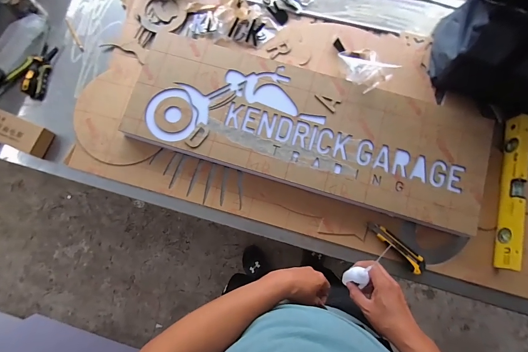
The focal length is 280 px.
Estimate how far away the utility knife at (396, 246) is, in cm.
68.6
